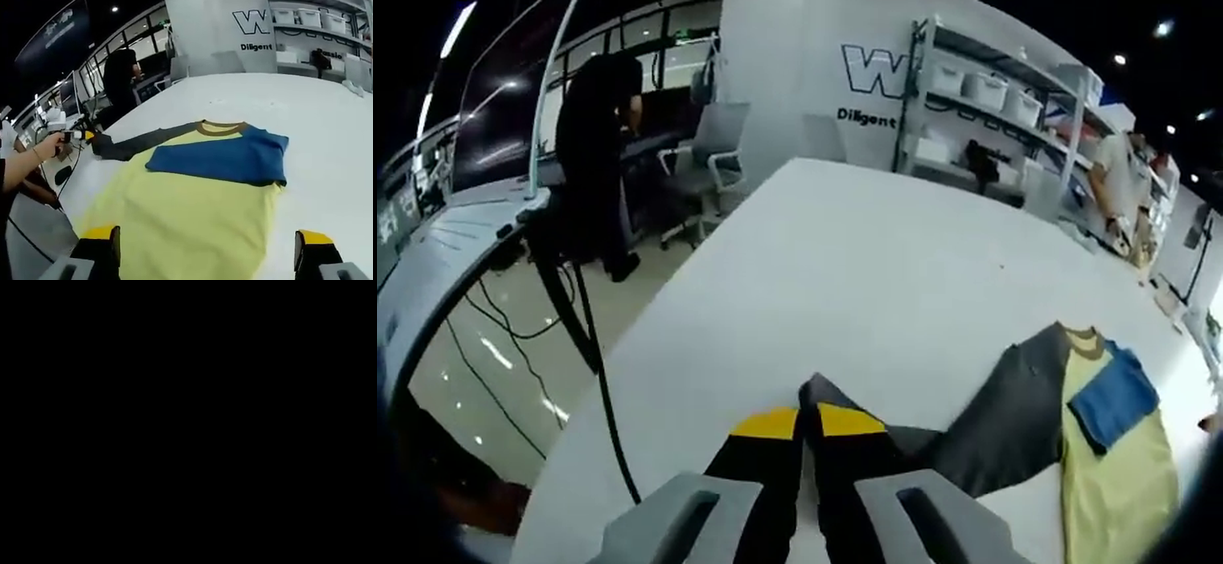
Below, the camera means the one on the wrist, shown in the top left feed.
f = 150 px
1. how far away is the blue sleeve near (217, 159) from the camera in this shot
A. 19 cm
B. 13 cm
C. 44 cm
D. 29 cm
D. 29 cm
2. dist the shirt near (195, 229) to the brown collar near (219, 128)?
A. 27 cm
B. 16 cm
A. 27 cm
3. What's the depth of the shirt near (195, 229) in this frame?
A. 5 cm
B. 2 cm
C. 9 cm
D. 19 cm
D. 19 cm
